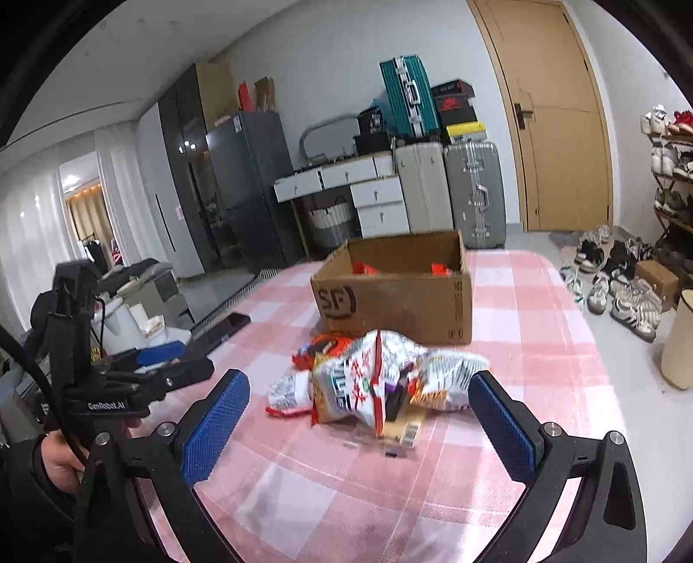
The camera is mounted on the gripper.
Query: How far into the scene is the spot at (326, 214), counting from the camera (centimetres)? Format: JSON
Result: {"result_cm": 186.1}
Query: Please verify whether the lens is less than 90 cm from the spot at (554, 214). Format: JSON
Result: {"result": false}
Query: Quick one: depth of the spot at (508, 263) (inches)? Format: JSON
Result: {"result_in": 18.7}
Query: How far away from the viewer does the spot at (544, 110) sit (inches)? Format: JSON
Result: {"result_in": 49.6}
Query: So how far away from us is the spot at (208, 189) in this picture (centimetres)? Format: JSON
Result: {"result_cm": 221.5}
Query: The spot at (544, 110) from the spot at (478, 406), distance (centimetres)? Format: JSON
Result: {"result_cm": 234.5}
